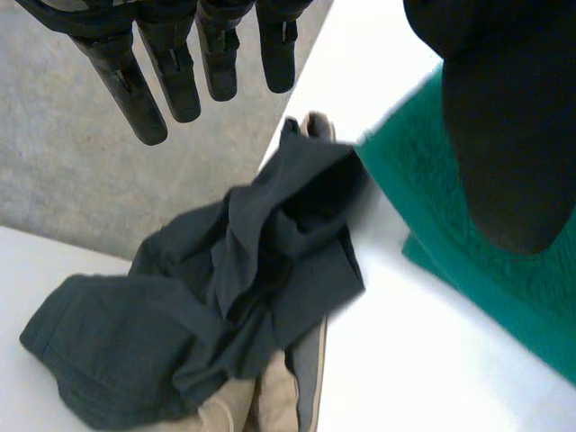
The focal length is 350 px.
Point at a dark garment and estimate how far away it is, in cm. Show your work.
Position in the image: (247, 270)
Endpoints: (63, 398), (365, 182)
Span in the image = √((365 - 63)² + (398 - 182)²) = 371 px
True span ≈ 33.0 cm
Depth = focal length · true span / span in the image = 350 · 33.0 / 371 = 31.1 cm
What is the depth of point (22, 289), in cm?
46.7
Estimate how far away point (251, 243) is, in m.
0.28
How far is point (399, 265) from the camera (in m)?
0.23
